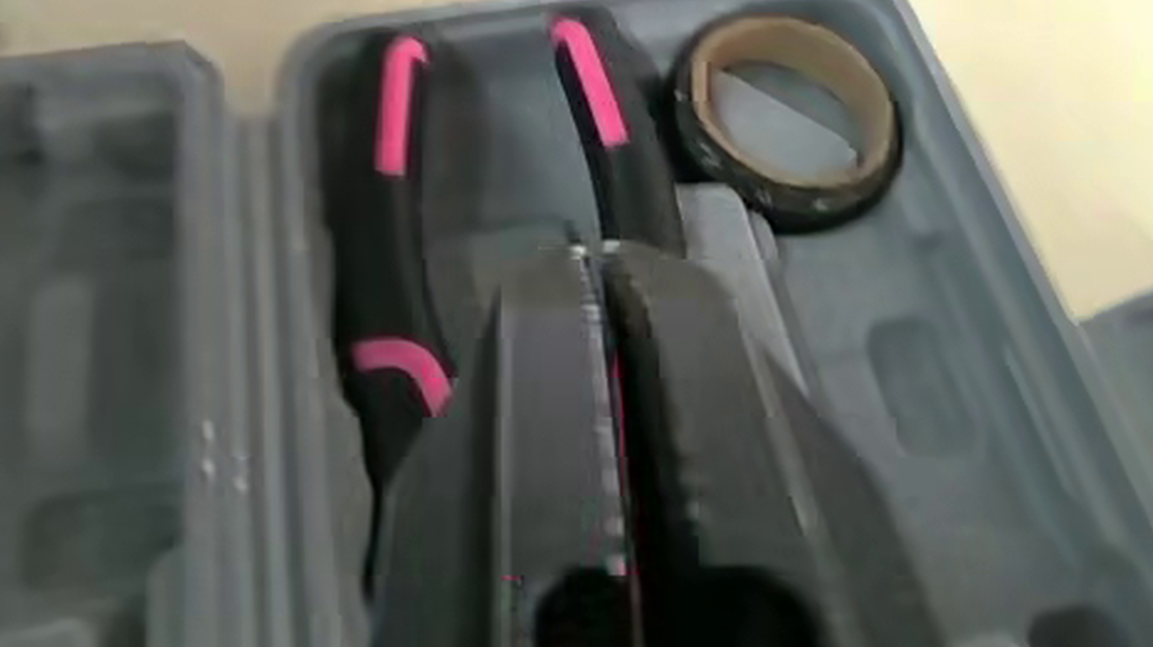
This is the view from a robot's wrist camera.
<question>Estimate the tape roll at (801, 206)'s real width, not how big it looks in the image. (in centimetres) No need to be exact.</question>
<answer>I'd put it at 4 centimeters.</answer>
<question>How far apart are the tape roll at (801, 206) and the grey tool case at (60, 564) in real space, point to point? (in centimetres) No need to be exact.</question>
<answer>Somewhere around 12 centimeters.</answer>
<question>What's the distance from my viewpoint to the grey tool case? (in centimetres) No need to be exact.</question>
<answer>13 centimeters from the camera.</answer>
